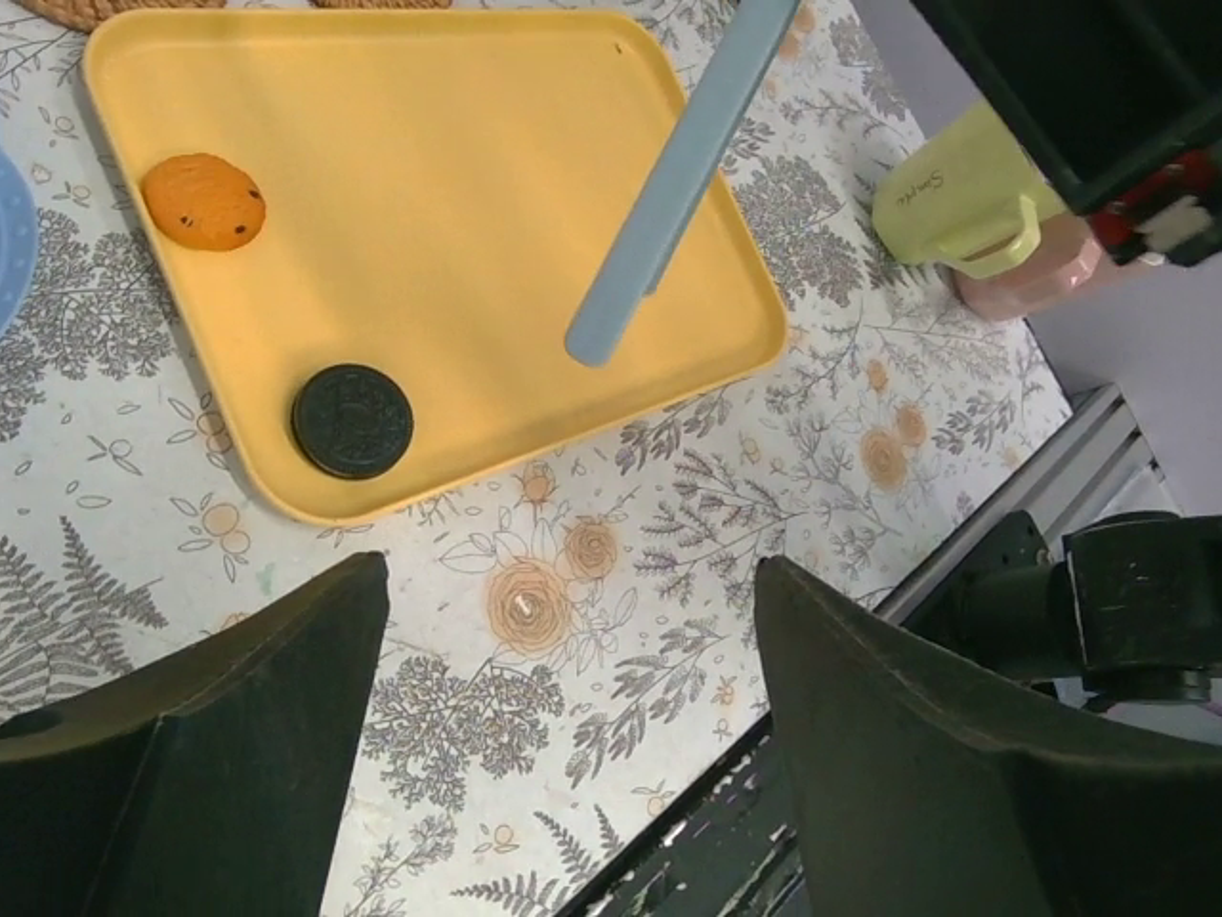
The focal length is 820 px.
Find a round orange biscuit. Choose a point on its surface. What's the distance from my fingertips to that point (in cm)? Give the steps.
Where the fingertips would meet: pixel (572, 571), depth ≈ 14.9 cm
Round orange biscuit: pixel (201, 191), depth ≈ 31.8 cm
Ahead = object depth - fingertip depth = 31.8 - 14.9 = 16.9 cm
Right of the fingertips ≈ -14.7 cm
Down from the fingertips ≈ -12.6 cm
Straight-line distance = √(ahead² + right² + down²) = √(16.9² + (-14.7)² + (-12.6)²) = 25.7 cm
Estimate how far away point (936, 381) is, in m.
0.550
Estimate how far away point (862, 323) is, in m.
0.524
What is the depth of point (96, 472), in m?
0.282
